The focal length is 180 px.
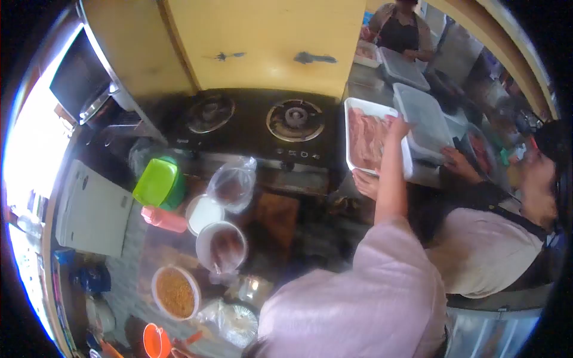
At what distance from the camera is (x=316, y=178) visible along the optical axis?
0.698m

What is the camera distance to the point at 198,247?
1.693 ft

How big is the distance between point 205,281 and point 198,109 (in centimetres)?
75.1

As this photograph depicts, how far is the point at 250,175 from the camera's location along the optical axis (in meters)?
0.579

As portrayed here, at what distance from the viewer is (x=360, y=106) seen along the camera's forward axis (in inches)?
23.00

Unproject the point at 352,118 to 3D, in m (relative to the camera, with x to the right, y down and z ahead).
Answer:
(0.231, -0.247, 0.612)

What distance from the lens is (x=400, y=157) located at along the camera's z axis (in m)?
0.380

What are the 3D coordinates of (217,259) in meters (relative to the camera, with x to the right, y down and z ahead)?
(-0.226, 0.233, 0.518)

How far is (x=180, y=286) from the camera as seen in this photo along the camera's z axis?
37.9cm

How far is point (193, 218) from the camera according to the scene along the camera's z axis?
657 millimetres

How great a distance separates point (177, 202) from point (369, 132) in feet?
2.488

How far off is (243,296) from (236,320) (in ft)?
0.365

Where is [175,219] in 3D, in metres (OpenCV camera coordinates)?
(-0.439, 0.127, 0.600)

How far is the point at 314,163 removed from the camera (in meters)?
0.692

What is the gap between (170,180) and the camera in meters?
0.593
